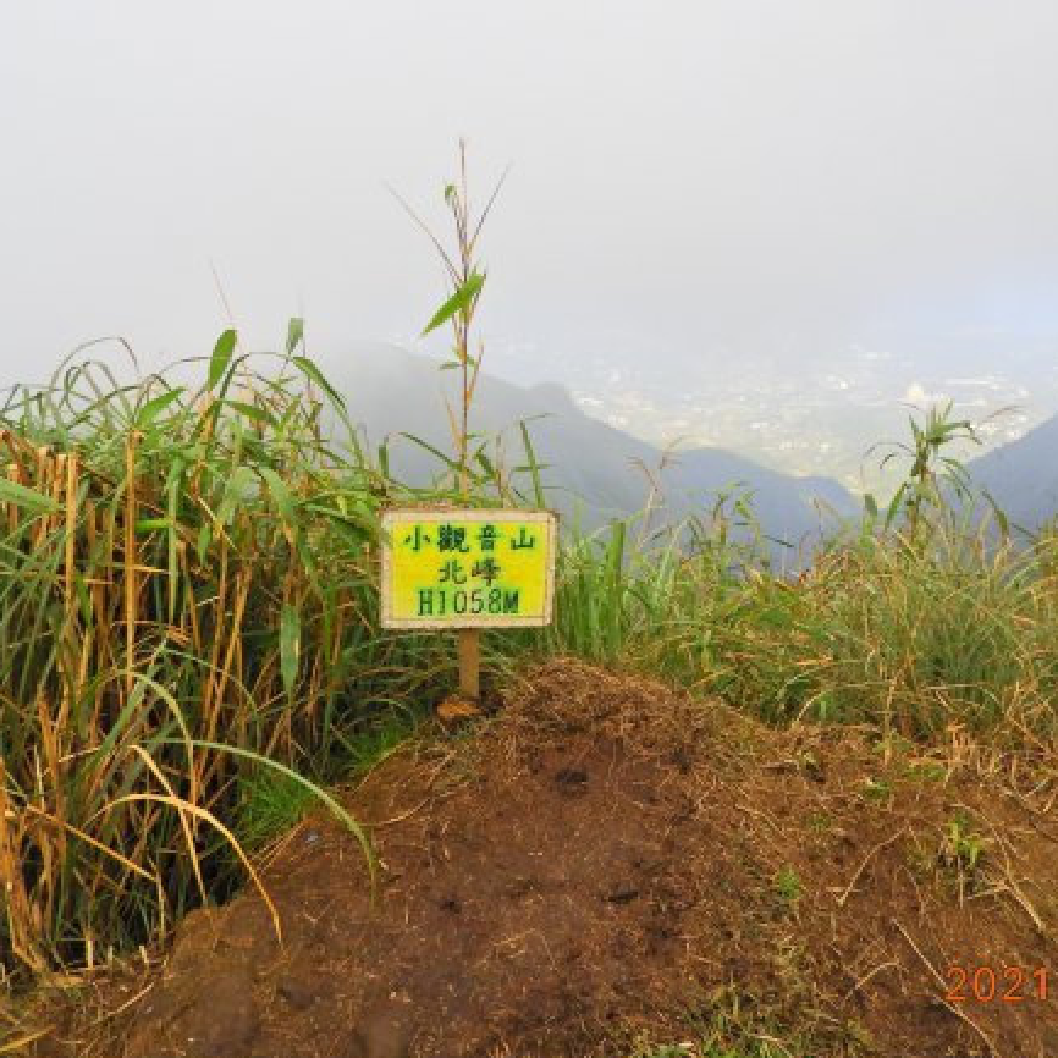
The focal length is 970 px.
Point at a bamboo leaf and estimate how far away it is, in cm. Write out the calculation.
Pixel: (289, 646)
Opposite edges: (287, 695), (289, 604)
Apparent size = sqrt((289 - 287)^2 + (695 - 604)^2) = 91 px
Actual size: about 14.4 cm
Distance = focal length * actual size / apparent size = 970 * 14.4 / 91 = 153.5 cm
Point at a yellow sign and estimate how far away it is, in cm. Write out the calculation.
Pixel: (467, 570)
Opposite edges: (382, 572), (553, 565)
Apparent size = sqrt((553 - 382)^2 + (572 - 565)^2) = 171 px
Actual size: about 31.2 cm
Distance = focal length * actual size / apparent size = 970 * 31.2 / 171 = 177.0 cm
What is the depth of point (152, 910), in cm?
161.5
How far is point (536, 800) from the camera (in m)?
1.634
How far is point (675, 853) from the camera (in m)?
1.554
